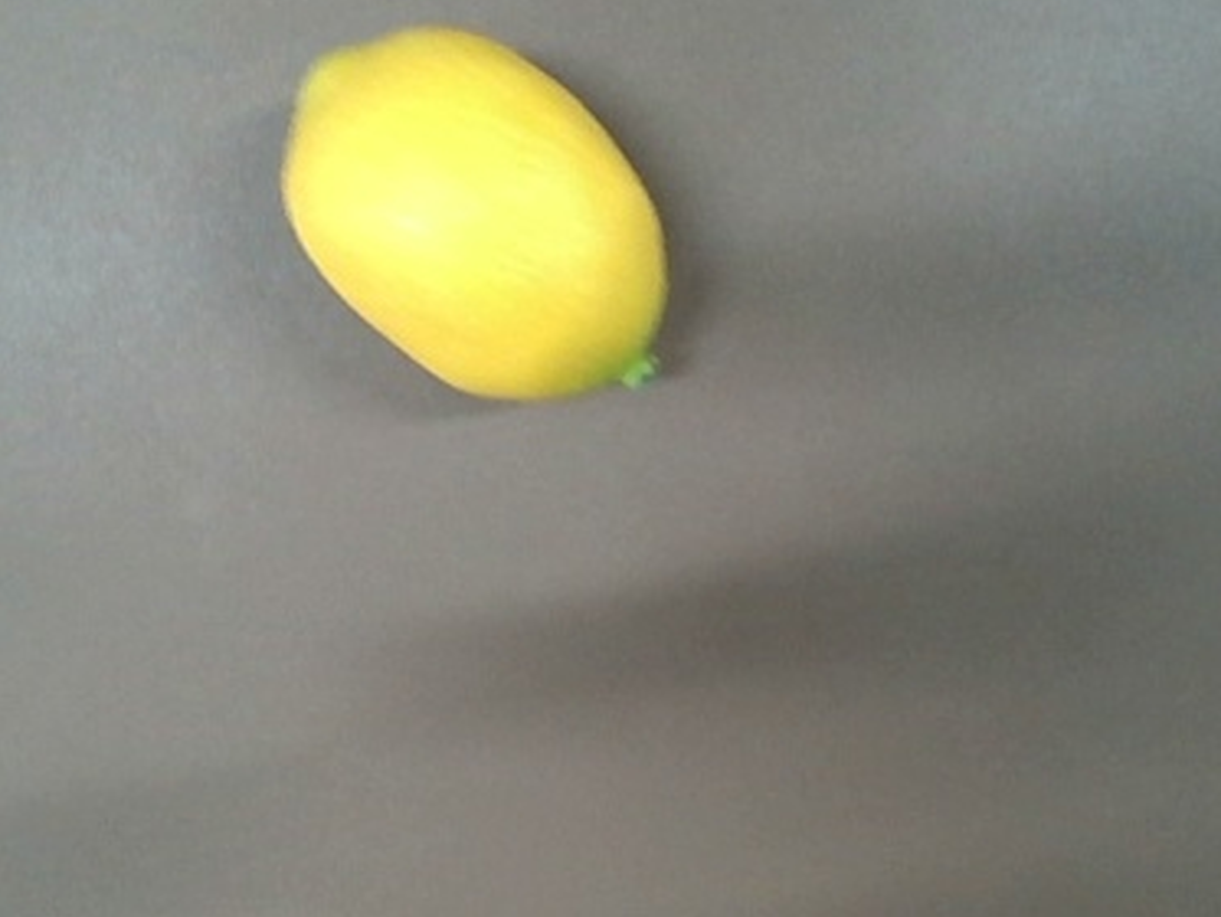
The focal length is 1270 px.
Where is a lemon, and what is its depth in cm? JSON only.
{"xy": [463, 201], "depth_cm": 24.2}
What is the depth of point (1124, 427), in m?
0.306
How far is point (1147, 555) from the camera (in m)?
0.312
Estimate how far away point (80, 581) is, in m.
0.312
